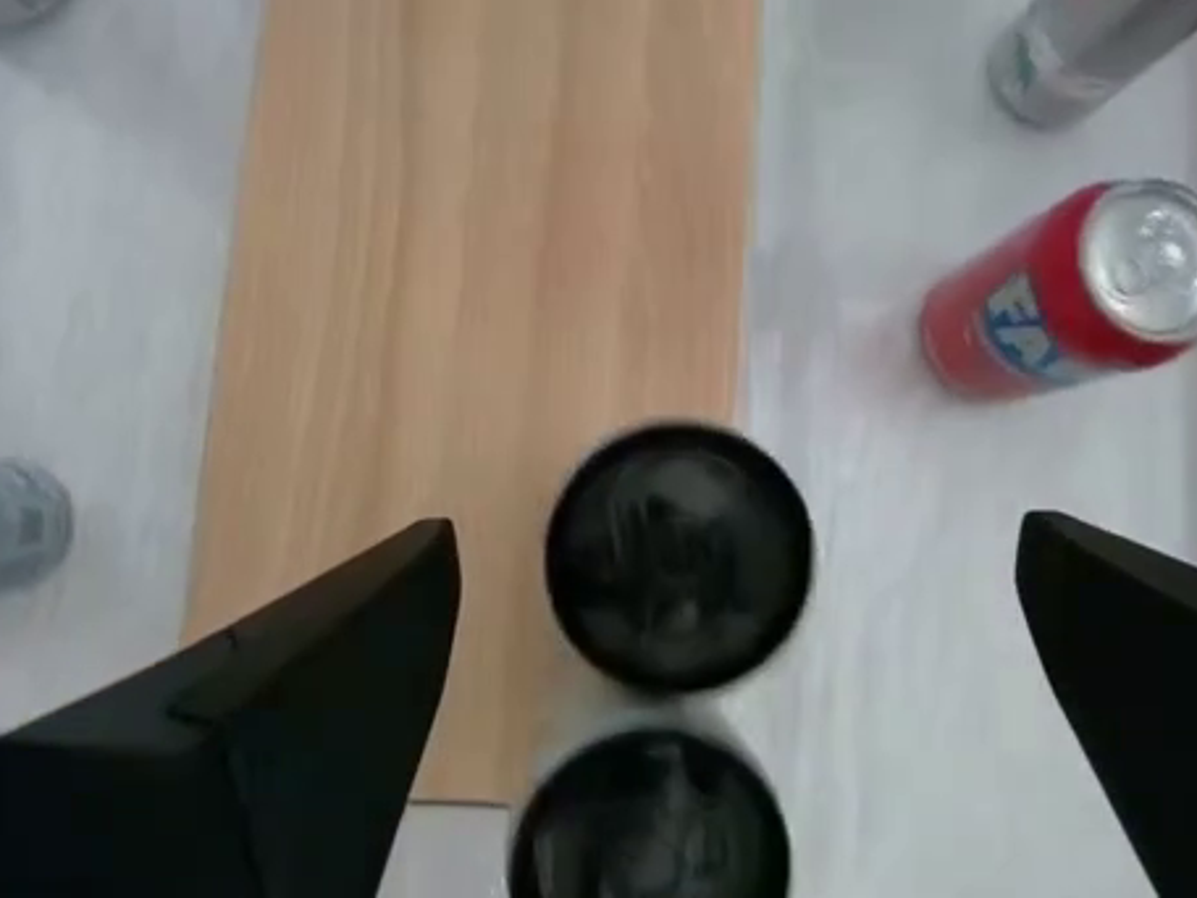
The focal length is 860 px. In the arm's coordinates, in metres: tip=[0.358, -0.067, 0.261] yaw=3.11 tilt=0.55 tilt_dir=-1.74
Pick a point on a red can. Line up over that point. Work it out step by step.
Red can: at (1093, 295)
Going straight down, the gripper lands at: (689, 574)
Error right in the image ≈ 0.139 m
Error up in the image ≈ 0.089 m
Image right, in the arm's axes = (cos(yaw), sin(yaw)) = (cos(3.11), sin(3.11)) = (-1.000, 0.032)
Image up, in the arm's axes = (-sin(yaw), cos(yaw)) = (-0.032, -1.000)
Move = error right × image right + error up × image up = 0.139 × (-1.000, 0.032) + 0.089 × (-0.032, -1.000) = (-0.142, -0.085) m
New position = tip + move = (0.358, -0.067) + (-0.142, -0.085) = (0.216, -0.152) m
Length of the move = √((-0.142)² + (-0.085)²) = 0.165 m
Lined up to begin with (within 0.02 m)? 0.165 ≥ 0.02, so no
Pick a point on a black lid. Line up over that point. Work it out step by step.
Black lid: at (678, 529)
Going straight down, the gripper lands at: (689, 574)
Error right in the image ≈ -0.002 m
Error up in the image ≈ 0.009 m
Image right, in the arm's axes = (cos(yaw), sin(yaw)) = (cos(3.11), sin(3.11)) = (-1.000, 0.032)
Image up, in the arm's axes = (-sin(yaw), cos(yaw)) = (-0.032, -1.000)
Move = error right × image right + error up × image up = -0.002 × (-1.000, 0.032) + 0.009 × (-0.032, -1.000) = (0.002, -0.009) m
New position = tip + move = (0.358, -0.067) + (0.002, -0.009) = (0.360, -0.076) m
Length of the move = √(0.002² + (-0.009)²) = 0.009 m
Lined up to begin with (within 0.02 m)? 0.009 < 0.02, so yes
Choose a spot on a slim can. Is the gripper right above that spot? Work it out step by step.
Slim can: at (1122, 3)
Going straight down, the gripper lands at: (689, 574)
Error right in the image ≈ 0.177 m
Error up in the image ≈ 0.216 m
Image right, in the arm's axes = (cos(yaw), sin(yaw)) = (cos(3.11), sin(3.11)) = (-1.000, 0.032)
Image up, in the arm's axes = (-sin(yaw), cos(yaw)) = (-0.032, -1.000)
Move = error right × image right + error up × image up = 0.177 × (-1.000, 0.032) + 0.216 × (-0.032, -1.000) = (-0.184, -0.210) m
New position = tip + move = (0.358, -0.067) + (-0.184, -0.210) = (0.174, -0.277) m
Length of the move = √((-0.184)² + (-0.210)²) = 0.279 m
Lined up (within 0.02 m)? 0.279 ≥ 0.02, so no
